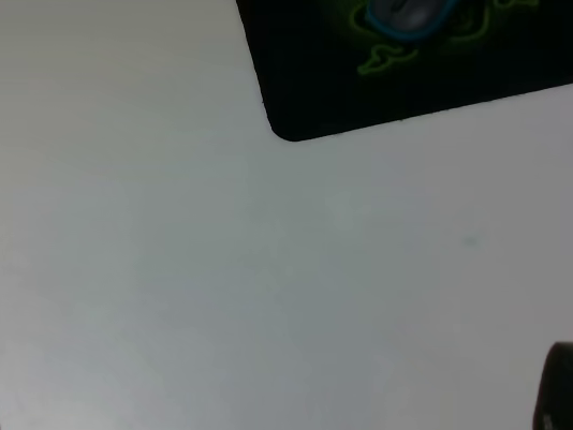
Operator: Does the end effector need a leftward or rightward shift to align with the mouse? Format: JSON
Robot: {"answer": "right"}
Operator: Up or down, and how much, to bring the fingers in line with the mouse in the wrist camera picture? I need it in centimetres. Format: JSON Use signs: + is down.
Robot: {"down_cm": -4.4}
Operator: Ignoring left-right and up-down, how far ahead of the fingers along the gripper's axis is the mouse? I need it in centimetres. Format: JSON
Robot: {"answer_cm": 40.2}
